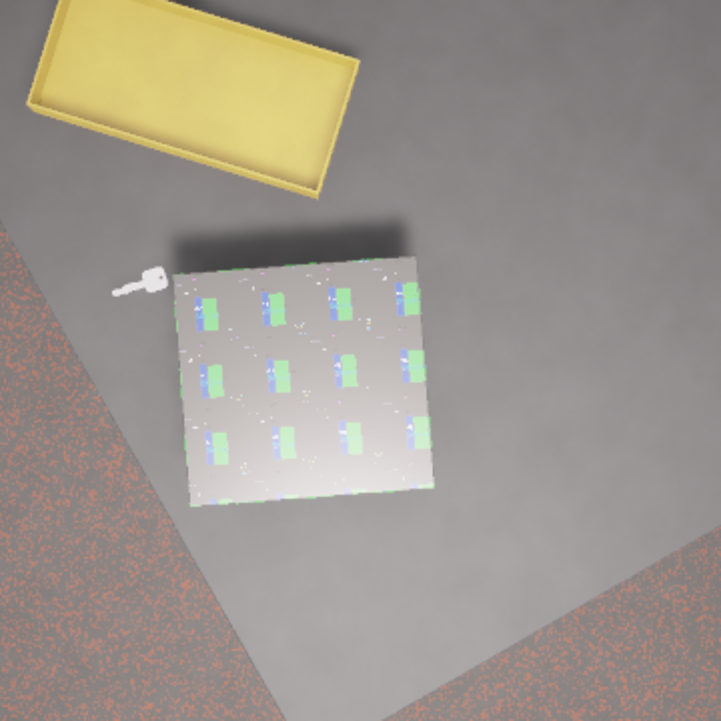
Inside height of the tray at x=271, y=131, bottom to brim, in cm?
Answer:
2.0
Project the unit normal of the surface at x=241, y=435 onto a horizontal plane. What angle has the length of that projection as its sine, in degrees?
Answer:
0
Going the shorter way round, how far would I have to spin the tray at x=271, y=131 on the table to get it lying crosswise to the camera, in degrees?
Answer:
17
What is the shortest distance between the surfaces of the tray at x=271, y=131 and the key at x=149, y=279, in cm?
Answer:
10.4
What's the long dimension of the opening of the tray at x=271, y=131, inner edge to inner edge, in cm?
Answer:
27.3
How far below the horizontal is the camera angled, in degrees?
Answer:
87
